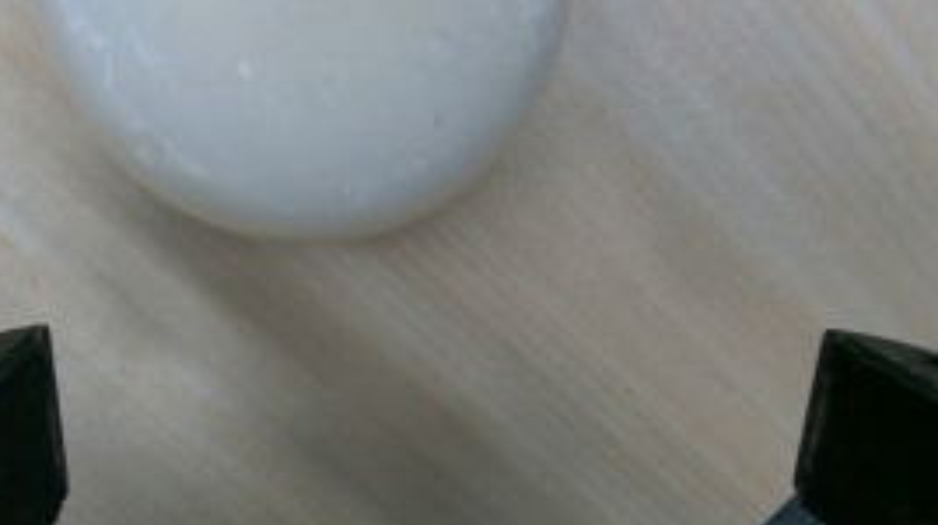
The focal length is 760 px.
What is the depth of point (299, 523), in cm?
14.3
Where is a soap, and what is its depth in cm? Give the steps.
Position in the image: (302, 50)
Opposite edges: (57, 63), (554, 63)
Span in the image = 554 - 57 = 497 px
Real span: about 5.9 cm
Depth = focal length * real span / span in the image = 760 * 5.9 / 497 = 9.0 cm
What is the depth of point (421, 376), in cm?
13.8
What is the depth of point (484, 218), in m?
0.132
